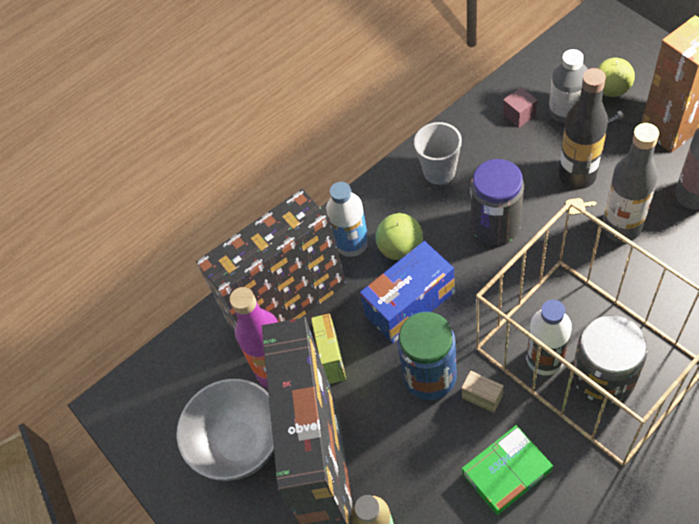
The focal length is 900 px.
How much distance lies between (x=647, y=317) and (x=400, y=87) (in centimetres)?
137.0

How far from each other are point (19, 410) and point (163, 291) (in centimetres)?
43.9

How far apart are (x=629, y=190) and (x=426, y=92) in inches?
50.74

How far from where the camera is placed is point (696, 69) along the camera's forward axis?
4.202 ft

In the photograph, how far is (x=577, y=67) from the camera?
1408mm

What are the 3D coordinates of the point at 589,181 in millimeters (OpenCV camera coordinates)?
(377, -127, 1420)

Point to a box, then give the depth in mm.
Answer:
(507, 470), 1197 mm

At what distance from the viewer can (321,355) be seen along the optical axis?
1.26 m

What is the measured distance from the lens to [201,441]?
1.28 metres

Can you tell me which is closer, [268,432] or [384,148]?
[268,432]

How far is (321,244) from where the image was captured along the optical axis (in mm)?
1270

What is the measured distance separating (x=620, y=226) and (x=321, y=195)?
44.27 inches

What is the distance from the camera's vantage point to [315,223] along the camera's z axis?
122.9cm

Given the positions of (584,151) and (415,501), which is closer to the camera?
(415,501)

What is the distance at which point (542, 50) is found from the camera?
1.59 metres

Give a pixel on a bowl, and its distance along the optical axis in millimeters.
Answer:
(226, 430), 1296 millimeters

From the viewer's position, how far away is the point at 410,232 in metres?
1.36

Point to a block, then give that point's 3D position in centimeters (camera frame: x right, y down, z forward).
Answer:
(482,391), at (18.3, 17.9, 124.4)

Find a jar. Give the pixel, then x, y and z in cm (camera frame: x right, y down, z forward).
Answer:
(427, 355), at (10.1, 12.2, 117.1)

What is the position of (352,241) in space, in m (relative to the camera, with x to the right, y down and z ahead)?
(0.005, -0.031, 1.384)

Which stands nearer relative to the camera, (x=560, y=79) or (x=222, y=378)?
(x=222, y=378)
